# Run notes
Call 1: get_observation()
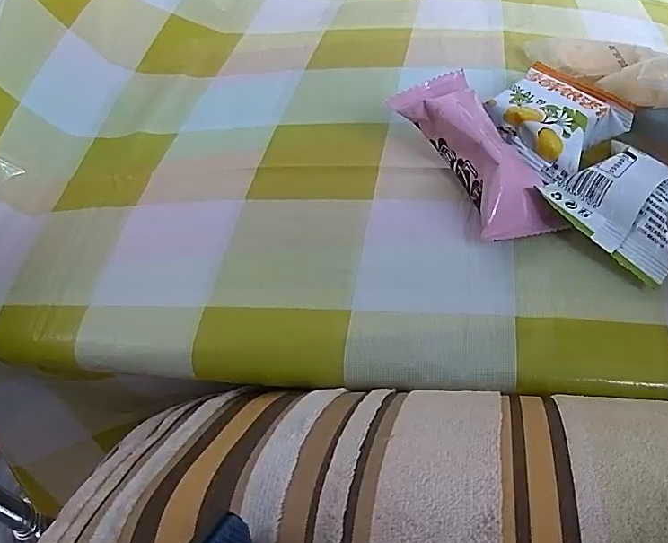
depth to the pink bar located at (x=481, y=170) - 207 mm.
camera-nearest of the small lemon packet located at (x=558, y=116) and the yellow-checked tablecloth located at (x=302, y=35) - The small lemon packet.
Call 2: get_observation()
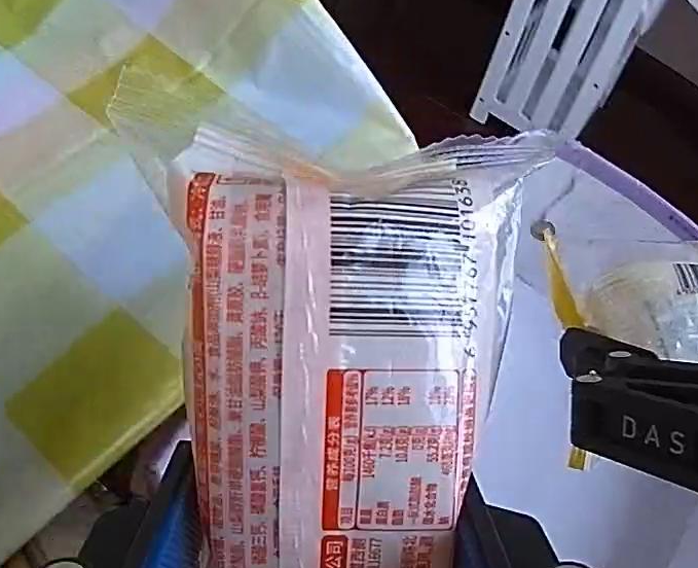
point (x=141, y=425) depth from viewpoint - 198 mm.
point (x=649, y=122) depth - 1503 mm.
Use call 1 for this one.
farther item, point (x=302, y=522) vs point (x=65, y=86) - Point (x=65, y=86).
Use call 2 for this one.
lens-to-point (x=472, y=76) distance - 1433 mm.
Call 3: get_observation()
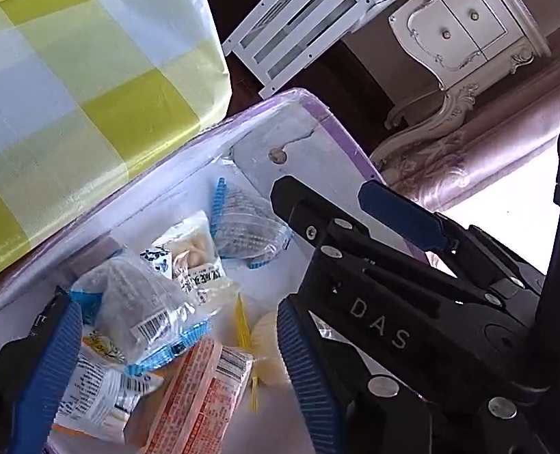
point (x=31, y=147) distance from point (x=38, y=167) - 10 mm.
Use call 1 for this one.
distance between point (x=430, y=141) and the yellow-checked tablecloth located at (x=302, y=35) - 165 mm.
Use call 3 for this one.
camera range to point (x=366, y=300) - 122 mm.
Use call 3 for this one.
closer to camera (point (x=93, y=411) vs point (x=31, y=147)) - Point (x=31, y=147).
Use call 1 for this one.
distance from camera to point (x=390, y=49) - 317 mm.
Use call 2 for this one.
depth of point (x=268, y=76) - 291 mm.
